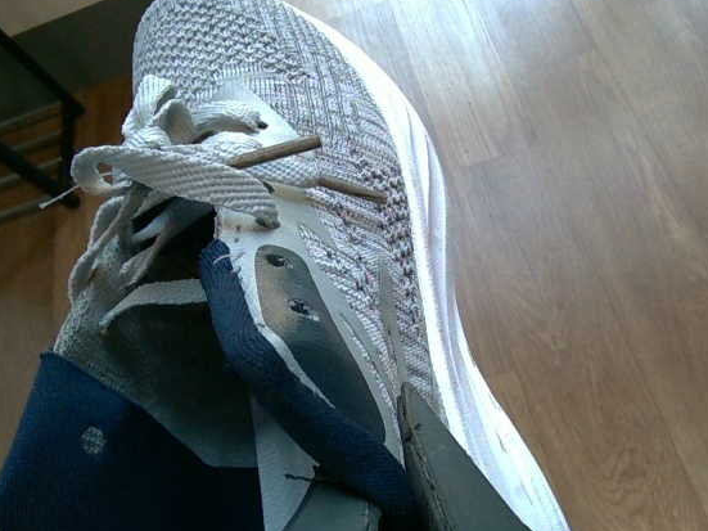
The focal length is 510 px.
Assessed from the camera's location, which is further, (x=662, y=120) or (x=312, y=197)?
(x=662, y=120)

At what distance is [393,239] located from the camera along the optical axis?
0.457 feet

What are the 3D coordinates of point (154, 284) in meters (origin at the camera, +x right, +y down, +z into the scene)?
(-0.047, 0.005, 0.121)

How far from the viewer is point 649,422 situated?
51.5cm

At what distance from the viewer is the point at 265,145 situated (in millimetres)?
136

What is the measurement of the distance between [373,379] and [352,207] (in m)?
0.06

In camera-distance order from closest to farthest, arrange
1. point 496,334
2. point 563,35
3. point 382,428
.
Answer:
point 382,428 → point 496,334 → point 563,35

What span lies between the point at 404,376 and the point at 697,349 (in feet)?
1.77

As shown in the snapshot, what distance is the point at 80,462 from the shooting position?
0.11 m

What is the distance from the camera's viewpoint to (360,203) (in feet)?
0.45

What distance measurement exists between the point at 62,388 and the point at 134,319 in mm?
22

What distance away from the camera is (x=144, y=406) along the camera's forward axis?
12.3 centimetres

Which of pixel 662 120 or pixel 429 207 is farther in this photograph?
pixel 662 120

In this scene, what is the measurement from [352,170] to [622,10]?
747mm

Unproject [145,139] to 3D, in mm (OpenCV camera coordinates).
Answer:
(-47, -28, 115)

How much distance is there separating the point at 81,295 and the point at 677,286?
1.968 feet

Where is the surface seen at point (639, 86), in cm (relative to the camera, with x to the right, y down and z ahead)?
(35.8, -22.4, 65.2)

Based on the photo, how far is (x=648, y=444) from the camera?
0.51 meters

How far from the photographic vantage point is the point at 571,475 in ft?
1.68

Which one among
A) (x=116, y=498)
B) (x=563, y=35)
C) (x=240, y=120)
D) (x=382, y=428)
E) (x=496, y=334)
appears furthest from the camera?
(x=563, y=35)

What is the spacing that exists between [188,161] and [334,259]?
0.127 feet

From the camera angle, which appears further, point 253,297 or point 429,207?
point 429,207

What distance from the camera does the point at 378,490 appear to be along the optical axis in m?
0.07
